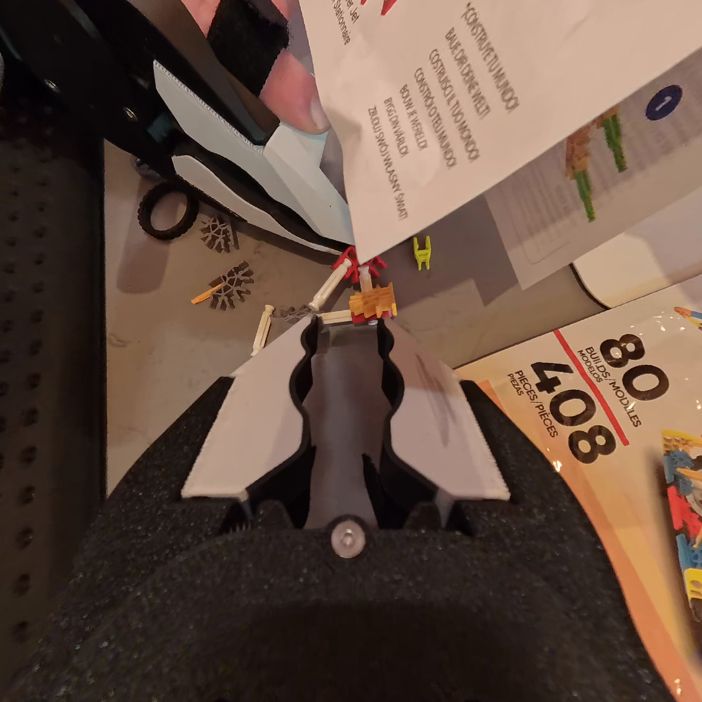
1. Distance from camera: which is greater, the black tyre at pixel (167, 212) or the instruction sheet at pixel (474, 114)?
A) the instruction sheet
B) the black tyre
B
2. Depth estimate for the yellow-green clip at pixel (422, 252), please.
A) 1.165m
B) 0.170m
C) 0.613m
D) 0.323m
B
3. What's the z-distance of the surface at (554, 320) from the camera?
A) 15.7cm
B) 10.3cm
A
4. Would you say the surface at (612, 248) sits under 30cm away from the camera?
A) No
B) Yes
B
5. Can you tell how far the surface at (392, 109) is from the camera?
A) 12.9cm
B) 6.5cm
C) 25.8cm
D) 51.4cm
B
